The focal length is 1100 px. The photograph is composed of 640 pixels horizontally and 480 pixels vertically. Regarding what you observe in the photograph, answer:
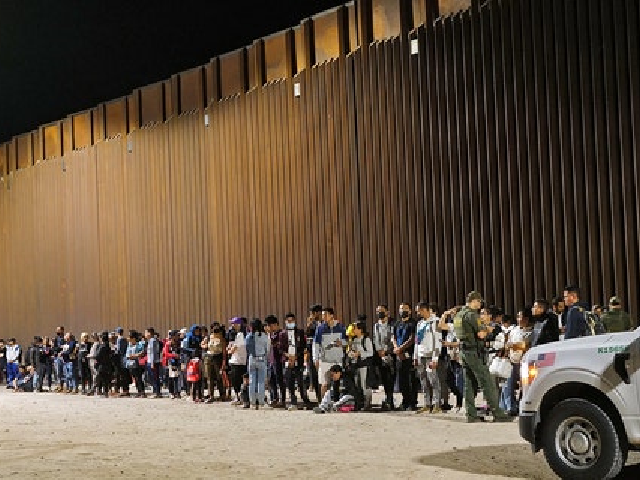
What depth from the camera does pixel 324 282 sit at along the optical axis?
83.8 feet

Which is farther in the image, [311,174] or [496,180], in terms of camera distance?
[311,174]

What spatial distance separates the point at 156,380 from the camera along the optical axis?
2575 cm

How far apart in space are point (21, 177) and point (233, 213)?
1497 cm

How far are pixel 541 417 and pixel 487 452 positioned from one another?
6.79 ft

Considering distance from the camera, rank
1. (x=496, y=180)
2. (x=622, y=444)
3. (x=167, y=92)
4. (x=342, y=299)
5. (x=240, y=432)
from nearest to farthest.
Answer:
(x=622, y=444) → (x=240, y=432) → (x=496, y=180) → (x=342, y=299) → (x=167, y=92)

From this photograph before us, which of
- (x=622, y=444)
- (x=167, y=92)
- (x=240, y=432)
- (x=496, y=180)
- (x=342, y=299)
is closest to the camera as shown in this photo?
(x=622, y=444)

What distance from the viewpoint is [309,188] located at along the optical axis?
2608cm

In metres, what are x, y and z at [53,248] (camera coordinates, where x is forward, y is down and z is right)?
(38.07, 0.29, -9.29)

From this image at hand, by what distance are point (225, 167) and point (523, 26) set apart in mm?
10993

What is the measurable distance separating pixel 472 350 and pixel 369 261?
29.4 feet

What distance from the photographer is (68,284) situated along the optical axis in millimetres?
37057

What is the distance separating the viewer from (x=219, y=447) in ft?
44.5

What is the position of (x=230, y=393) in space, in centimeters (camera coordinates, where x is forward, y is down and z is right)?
(2235, 313, -183)

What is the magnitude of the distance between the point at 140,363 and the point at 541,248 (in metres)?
11.0

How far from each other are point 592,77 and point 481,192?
3.38 meters

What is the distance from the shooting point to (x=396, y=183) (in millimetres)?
23461

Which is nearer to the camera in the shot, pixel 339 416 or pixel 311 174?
pixel 339 416

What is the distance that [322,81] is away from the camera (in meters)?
25.9

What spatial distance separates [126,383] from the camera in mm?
27562

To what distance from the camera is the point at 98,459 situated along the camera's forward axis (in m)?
12.6

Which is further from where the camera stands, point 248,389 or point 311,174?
point 311,174

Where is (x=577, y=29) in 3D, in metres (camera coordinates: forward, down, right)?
(19.24, -3.66, 4.48)
